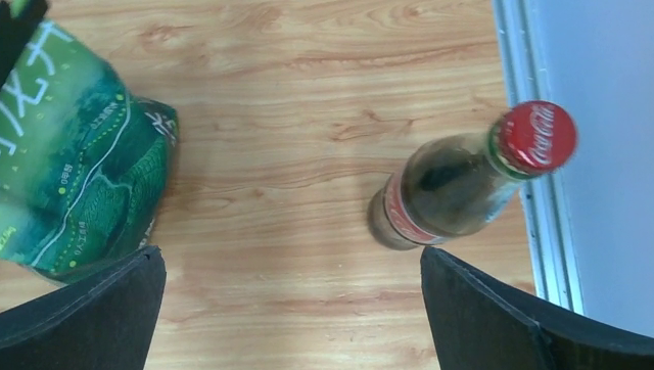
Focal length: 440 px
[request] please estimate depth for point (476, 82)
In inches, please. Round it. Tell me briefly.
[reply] Close to 19in.
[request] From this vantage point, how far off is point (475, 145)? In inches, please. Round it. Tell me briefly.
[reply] Close to 8in.
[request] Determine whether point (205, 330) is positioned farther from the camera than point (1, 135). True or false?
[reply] True.
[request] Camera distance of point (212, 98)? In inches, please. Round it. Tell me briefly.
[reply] Close to 18in.
